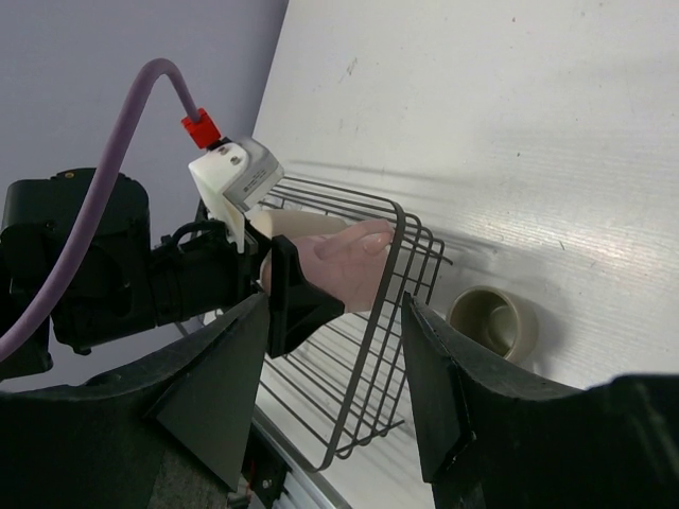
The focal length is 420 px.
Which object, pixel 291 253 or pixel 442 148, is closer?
pixel 291 253

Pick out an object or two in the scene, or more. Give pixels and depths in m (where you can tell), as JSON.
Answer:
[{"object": "rack", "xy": [371, 351]}, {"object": "olive-green cup", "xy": [490, 321], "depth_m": 0.370}, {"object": "pink mug", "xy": [345, 266], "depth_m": 0.380}]

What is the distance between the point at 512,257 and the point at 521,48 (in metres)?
0.207

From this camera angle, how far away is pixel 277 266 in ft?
0.976

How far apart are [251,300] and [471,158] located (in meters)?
0.349

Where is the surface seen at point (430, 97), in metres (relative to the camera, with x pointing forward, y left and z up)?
(0.480, -0.095, 0.180)

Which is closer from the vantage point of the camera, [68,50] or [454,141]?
[454,141]

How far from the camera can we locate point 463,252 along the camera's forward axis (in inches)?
16.37

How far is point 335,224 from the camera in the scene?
1.631 ft

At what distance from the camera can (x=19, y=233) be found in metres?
0.207

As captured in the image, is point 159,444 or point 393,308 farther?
point 393,308

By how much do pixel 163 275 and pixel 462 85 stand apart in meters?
0.358

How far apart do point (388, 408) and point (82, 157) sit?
605 millimetres

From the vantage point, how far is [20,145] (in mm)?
607

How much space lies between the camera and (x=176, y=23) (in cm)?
69.8

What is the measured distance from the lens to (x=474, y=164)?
1.382ft

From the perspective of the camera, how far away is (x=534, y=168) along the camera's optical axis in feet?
1.230

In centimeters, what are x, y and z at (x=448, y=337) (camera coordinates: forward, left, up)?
(10.0, -2.4, -2.1)
